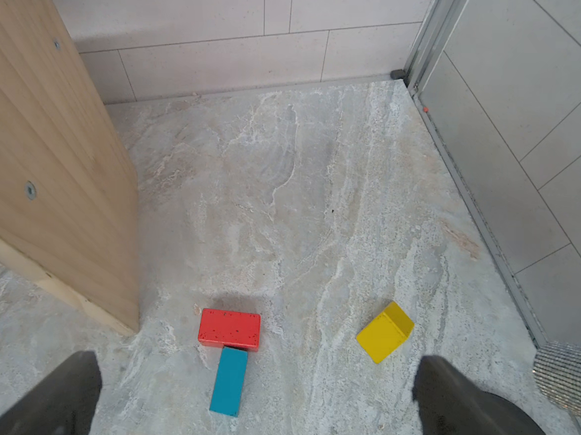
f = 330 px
Of the yellow block at (387, 332) and the red block at (228, 328), how many sit further right in the photo than the red block at (228, 328): one or none?
one
If a visual-servo error is the red block at (228, 328)'s pixel position minus the yellow block at (387, 332)'s, does the x part of that error point right or left?
left
